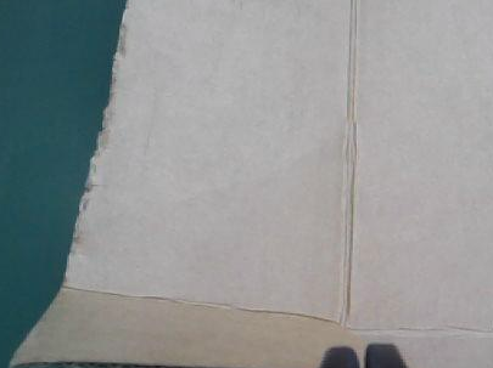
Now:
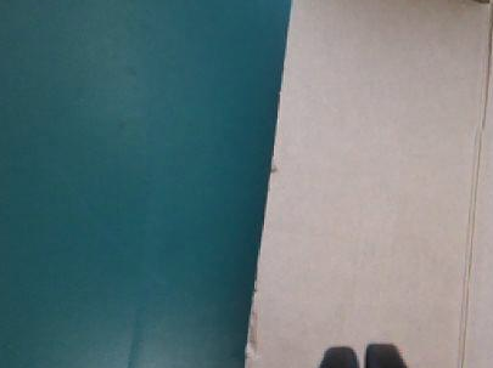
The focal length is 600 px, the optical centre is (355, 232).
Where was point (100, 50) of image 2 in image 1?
out of view
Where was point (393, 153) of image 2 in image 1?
out of view
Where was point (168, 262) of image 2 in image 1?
[54, 55]
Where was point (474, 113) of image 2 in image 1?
out of view
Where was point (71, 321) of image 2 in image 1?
out of view
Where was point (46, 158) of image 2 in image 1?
out of view
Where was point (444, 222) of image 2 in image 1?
out of view
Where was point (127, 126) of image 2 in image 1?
out of view
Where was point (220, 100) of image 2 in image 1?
out of view
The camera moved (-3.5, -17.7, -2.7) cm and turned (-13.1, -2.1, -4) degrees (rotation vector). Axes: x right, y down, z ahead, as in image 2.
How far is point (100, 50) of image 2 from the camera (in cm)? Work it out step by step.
In image 1: out of view, so can't triangulate
Estimated depth ≈ 32.1 cm
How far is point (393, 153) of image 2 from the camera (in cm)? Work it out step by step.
In image 1: out of view, so can't triangulate
Estimated depth ≈ 28.6 cm
